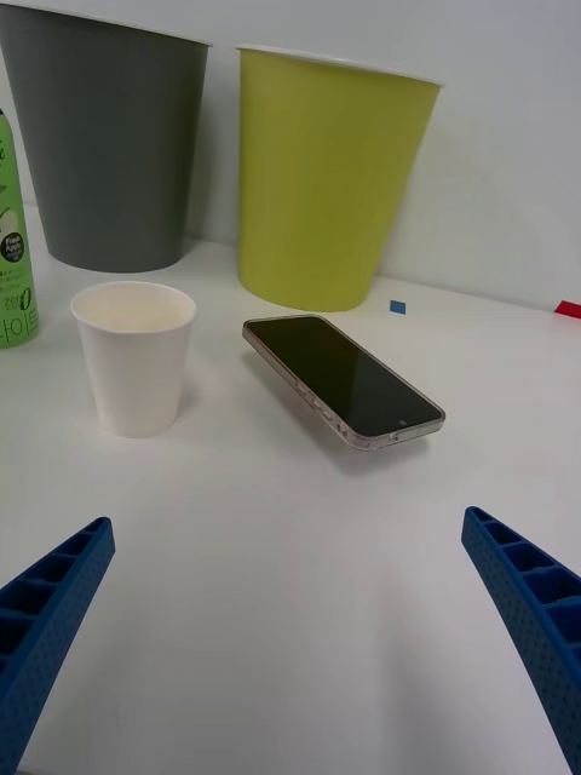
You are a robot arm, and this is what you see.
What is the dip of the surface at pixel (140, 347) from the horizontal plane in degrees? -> 81 degrees.
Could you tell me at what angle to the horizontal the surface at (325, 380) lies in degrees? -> 1 degree.
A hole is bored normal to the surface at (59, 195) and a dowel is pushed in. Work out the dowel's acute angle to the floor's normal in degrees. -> 84 degrees.
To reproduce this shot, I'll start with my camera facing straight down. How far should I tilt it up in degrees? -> 58 degrees.
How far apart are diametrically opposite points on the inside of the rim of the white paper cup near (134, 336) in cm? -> 7 cm.
